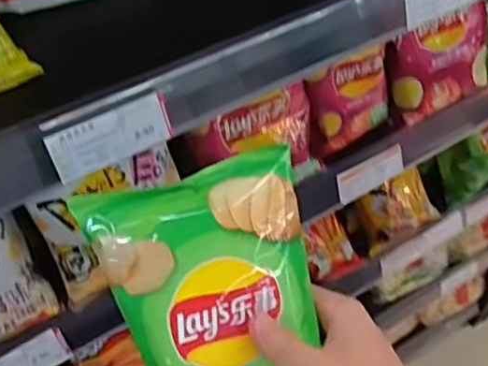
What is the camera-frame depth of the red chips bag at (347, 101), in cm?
68.3
